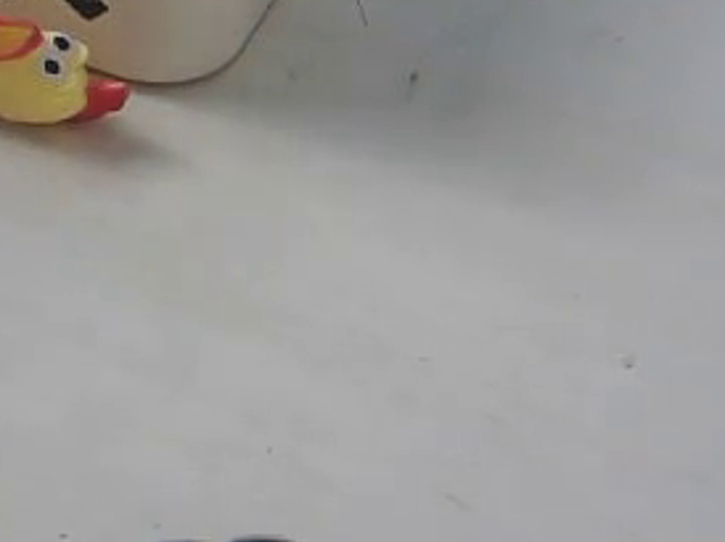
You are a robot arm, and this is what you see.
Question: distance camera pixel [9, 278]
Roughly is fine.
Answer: ~0.48 m

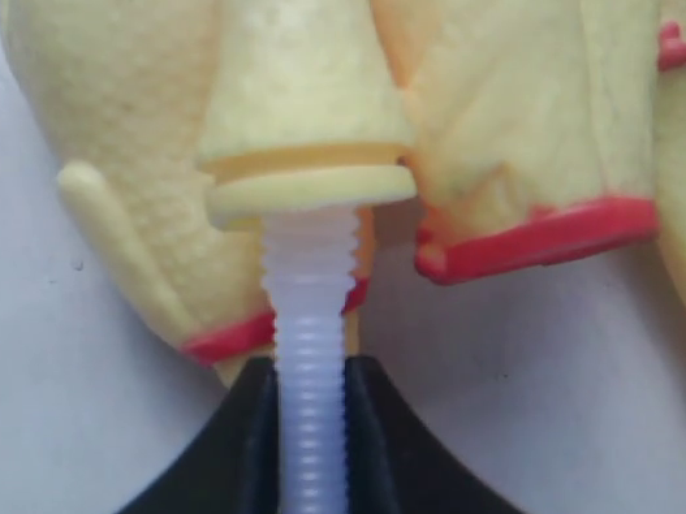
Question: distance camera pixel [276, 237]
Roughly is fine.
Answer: ~0.11 m

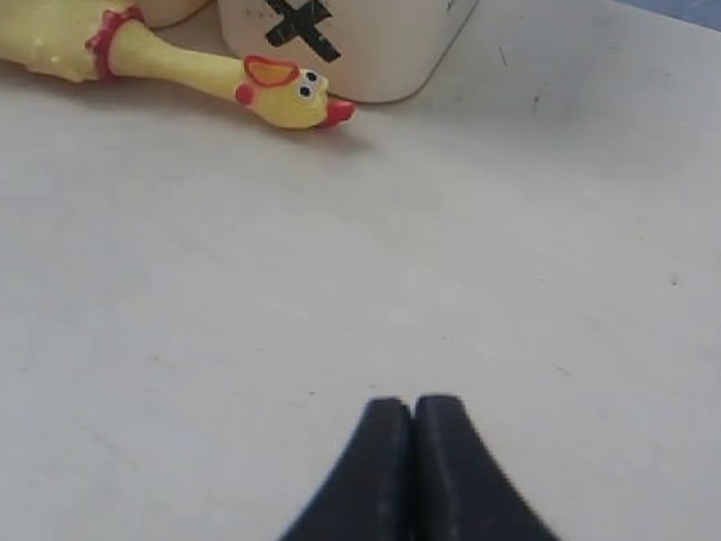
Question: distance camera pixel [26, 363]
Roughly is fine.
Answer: ~0.42 m

